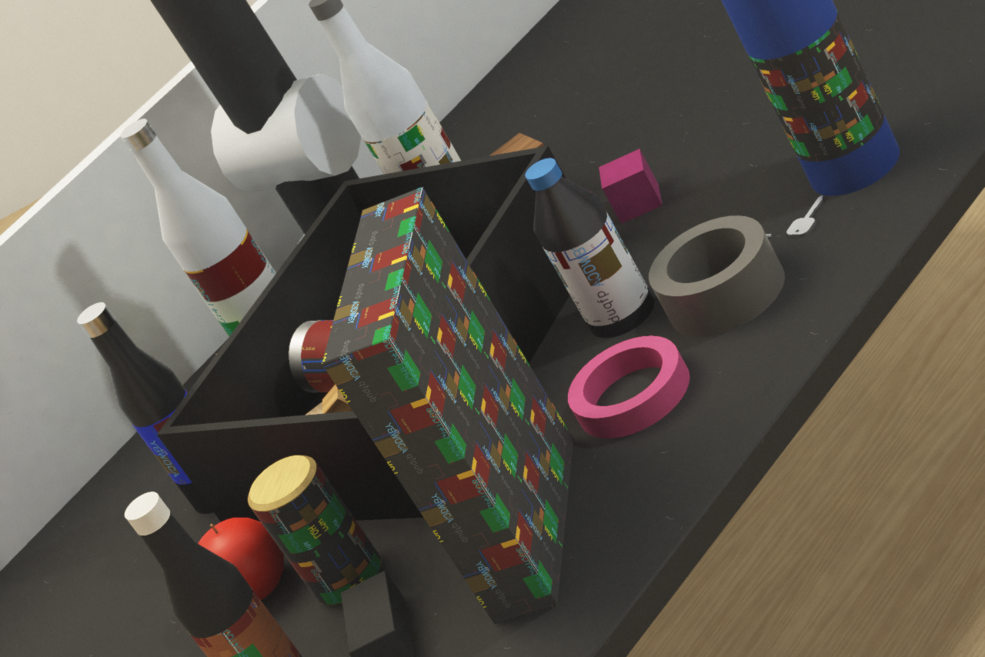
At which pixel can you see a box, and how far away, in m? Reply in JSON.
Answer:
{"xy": [453, 405], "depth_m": 1.598}

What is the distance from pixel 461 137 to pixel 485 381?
78.4 centimetres

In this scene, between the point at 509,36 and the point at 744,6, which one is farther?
the point at 509,36

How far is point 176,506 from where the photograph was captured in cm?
206.4

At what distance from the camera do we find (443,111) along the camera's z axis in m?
2.495

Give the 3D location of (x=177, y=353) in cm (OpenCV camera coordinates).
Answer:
(-33.9, 2.7, 226.8)

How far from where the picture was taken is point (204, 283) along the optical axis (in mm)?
2107

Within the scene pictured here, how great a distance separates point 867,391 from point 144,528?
1400 mm

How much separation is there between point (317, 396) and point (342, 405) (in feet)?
0.457

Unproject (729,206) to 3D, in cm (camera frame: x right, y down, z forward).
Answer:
(22.6, -11.7, 201.4)

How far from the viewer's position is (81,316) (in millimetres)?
1938

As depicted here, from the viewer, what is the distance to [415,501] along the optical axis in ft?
5.284

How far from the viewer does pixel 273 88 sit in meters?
2.155

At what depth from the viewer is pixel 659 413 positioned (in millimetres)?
1789

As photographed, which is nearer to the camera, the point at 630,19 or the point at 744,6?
the point at 744,6

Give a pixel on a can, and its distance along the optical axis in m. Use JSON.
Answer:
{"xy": [313, 528], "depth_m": 1.754}

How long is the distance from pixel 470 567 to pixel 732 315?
0.358 metres

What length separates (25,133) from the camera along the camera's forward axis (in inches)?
185.24

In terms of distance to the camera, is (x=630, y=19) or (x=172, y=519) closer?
(x=172, y=519)
